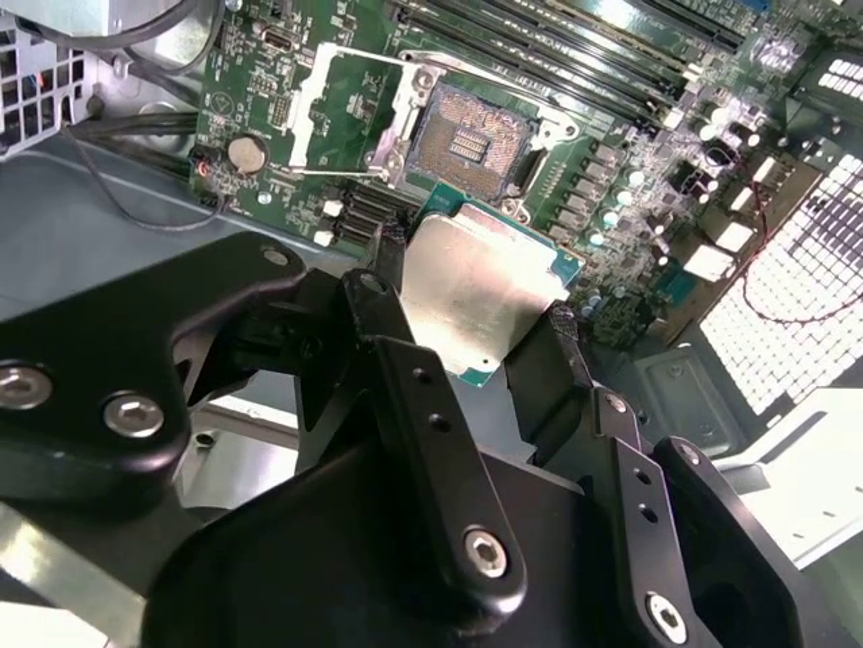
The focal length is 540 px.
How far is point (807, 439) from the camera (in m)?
0.227
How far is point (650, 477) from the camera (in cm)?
9.4
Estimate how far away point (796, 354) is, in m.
0.245
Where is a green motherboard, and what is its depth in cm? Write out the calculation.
Position in the image: (661, 95)
Edge pixels: (194, 174), (751, 174)
Apparent size = 751 - 194 = 557 px
True size ≈ 30.4 cm
Distance = focal length · true size / apparent size = 540 · 30.4 / 557 = 29.5 cm
